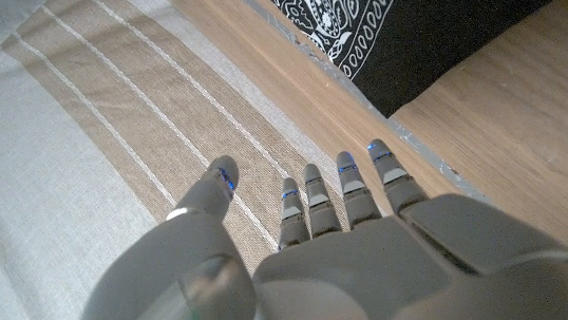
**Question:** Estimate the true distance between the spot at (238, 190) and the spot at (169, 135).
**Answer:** 208 millimetres

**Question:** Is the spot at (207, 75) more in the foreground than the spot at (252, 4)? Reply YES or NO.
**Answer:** NO

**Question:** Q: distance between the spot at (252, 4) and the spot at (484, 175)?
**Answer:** 294 millimetres

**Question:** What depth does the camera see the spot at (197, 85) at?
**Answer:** 571 millimetres

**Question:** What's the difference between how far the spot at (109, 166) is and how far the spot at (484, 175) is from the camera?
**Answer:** 354 millimetres

